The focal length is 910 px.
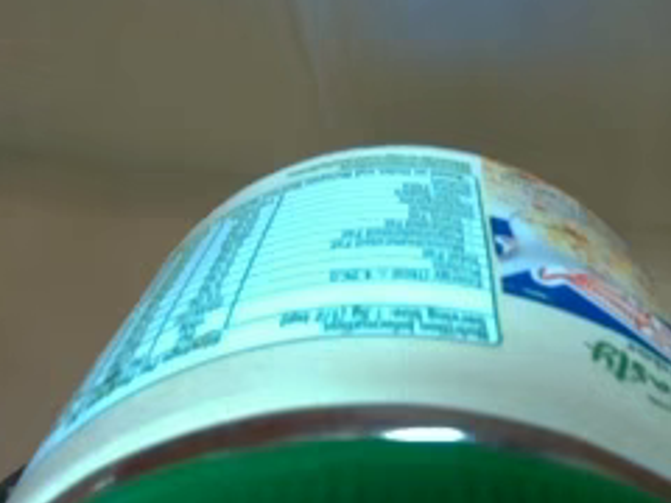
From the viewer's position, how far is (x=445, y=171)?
0.343 ft

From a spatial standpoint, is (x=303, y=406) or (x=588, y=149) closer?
(x=303, y=406)

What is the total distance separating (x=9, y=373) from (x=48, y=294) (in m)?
0.046

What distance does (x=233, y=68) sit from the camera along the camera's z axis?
0.428 metres

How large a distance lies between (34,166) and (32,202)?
0.027 meters

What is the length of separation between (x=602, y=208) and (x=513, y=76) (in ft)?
0.322

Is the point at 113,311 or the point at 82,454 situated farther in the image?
the point at 113,311

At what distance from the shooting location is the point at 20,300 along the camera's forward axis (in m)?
0.504

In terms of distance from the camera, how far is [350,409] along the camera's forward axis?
0.213 ft

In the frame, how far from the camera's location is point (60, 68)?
471mm

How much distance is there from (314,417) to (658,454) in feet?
0.084

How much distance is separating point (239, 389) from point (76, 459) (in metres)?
0.014

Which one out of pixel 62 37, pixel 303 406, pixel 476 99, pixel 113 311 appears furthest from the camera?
pixel 113 311

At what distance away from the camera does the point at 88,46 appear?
17.60 inches

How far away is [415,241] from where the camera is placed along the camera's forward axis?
8.8 centimetres

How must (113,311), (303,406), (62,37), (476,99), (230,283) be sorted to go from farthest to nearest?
(113,311) → (62,37) → (476,99) → (230,283) → (303,406)

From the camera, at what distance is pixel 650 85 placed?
0.358m

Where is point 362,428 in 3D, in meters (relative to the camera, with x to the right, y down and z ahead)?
(0.002, 0.012, 0.063)

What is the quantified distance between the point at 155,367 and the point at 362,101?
13.87 inches

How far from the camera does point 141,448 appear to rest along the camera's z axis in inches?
2.68

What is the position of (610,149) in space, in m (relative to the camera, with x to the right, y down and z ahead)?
(0.125, -0.046, 0.400)

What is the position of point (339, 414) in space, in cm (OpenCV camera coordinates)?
(0.0, 1.1, 6.4)

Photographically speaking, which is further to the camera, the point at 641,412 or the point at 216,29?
the point at 216,29
